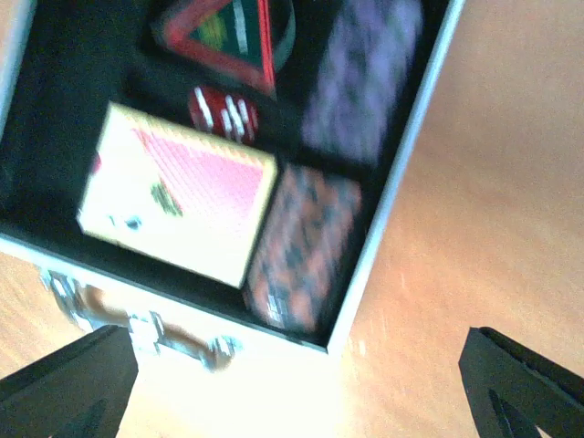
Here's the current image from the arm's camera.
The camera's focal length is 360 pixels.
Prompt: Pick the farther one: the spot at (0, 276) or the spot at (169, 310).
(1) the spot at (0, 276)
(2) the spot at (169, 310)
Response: 1

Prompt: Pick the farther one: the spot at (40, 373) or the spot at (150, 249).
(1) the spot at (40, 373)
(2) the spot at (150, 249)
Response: 2

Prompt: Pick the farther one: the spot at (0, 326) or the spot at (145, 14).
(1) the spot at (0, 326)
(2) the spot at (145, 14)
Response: 1

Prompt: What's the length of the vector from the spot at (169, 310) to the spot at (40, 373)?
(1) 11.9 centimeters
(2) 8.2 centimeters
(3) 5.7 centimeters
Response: 1

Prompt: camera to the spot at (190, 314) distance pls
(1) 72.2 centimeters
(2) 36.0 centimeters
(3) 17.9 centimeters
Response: 3

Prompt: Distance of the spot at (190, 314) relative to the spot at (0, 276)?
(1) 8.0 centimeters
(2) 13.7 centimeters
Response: 2

